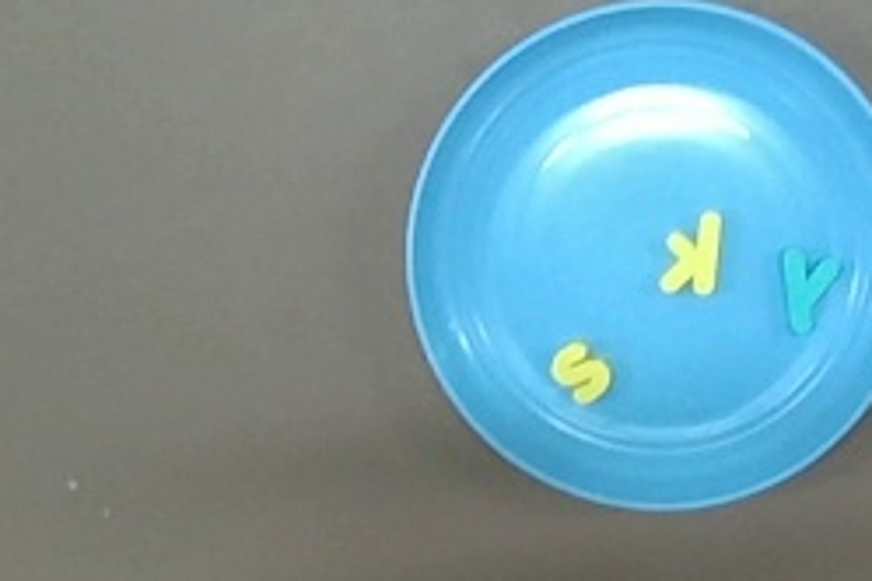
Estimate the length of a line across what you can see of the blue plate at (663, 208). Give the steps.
True size ≈ 19.8 cm
Edge pixels: (665, 1), (665, 509)
Size in pixels = 509 − 1 = 508 px
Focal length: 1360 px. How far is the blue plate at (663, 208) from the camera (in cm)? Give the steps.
Depth = focal length × true size ÷ size in pixels = 1360 × 19.8 ÷ 508 = 53.0 cm
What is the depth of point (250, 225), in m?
0.548
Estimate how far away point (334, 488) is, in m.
0.561
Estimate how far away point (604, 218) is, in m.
0.537
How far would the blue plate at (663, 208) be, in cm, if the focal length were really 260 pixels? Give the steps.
Depth = focal length × true size ÷ size in pixels = 260 × 19.8 ÷ 508 = 10.1 cm
